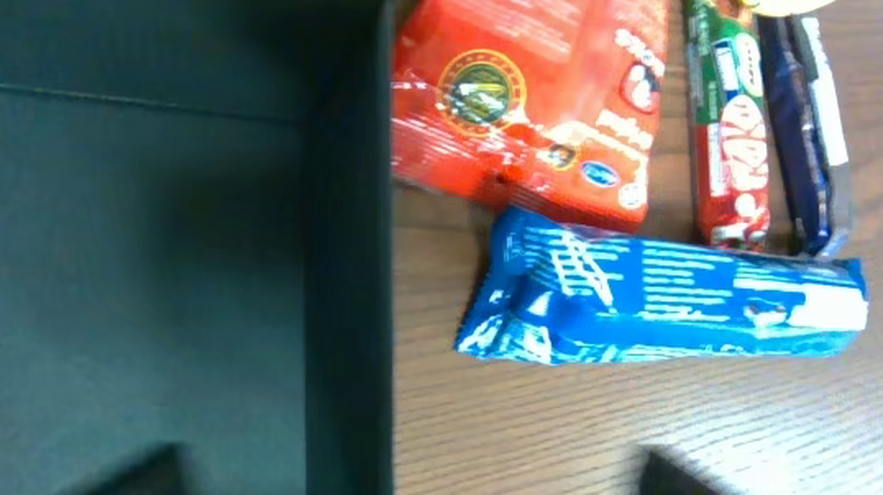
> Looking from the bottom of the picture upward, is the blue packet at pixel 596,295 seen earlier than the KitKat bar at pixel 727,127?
yes
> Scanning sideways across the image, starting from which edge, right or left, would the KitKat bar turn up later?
left
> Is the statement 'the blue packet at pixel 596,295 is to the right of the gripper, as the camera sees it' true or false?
true
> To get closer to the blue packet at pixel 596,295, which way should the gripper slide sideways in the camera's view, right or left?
right
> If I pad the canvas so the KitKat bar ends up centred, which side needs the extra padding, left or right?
right
